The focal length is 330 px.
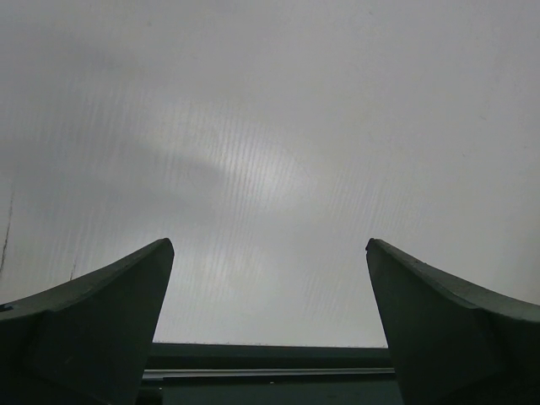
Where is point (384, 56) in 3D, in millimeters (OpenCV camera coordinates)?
(104, -132, 280)

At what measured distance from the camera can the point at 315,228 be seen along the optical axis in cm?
29.7

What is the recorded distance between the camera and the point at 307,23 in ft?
0.823

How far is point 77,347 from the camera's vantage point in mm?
81

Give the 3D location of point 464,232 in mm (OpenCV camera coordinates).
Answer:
(224, 23, 362)

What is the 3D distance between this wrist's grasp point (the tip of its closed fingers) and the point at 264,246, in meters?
0.135

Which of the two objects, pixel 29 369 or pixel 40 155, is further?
pixel 40 155

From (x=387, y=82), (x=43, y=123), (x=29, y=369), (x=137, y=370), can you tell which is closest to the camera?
(x=29, y=369)

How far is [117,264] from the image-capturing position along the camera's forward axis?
0.371ft

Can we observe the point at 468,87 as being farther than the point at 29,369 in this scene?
Yes

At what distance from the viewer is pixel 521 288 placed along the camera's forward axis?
1.377 ft

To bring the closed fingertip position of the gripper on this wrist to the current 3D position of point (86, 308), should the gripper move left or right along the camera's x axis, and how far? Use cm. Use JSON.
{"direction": "left", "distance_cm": 4.3}

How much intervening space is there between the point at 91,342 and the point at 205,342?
21.6 cm

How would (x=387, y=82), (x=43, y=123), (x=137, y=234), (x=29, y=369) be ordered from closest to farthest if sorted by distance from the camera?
(x=29, y=369) → (x=43, y=123) → (x=137, y=234) → (x=387, y=82)

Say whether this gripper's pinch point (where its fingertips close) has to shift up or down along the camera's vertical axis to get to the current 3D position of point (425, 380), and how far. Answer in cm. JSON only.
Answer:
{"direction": "down", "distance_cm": 3.1}

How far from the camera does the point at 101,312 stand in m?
0.091

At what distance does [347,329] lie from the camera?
34.0 cm

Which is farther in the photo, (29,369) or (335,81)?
(335,81)

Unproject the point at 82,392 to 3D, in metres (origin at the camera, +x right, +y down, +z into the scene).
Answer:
(-0.045, 0.045, 0.083)

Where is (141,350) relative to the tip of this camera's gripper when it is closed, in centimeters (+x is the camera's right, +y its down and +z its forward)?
(-4.1, 3.2, -3.2)

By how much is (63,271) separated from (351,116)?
0.829 ft

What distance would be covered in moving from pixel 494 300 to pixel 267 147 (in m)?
0.206

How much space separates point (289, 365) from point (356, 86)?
10.55 inches

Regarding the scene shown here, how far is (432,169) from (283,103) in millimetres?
173

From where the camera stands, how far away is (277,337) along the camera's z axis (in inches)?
12.31

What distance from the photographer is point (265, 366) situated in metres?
0.318

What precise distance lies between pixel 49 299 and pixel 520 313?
0.352ft
